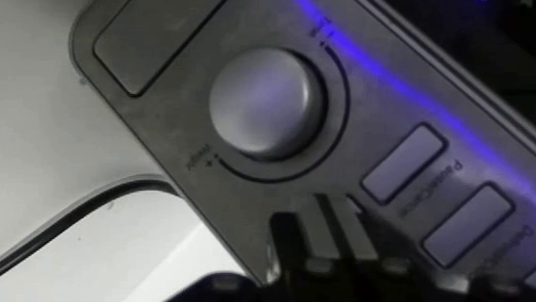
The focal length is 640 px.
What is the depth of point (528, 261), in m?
0.153
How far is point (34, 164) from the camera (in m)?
0.292
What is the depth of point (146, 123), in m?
0.203
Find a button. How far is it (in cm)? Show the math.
Location: (404, 163)
Edges: (370, 196), (434, 133)
Size in pixels = √((434 − 370)² + (196 − 133)²) = 90 px
Actual size ≈ 2.3 cm
Distance from the camera = focal length × actual size ÷ size in pixels = 640 × 2.3 ÷ 90 = 16.4 cm
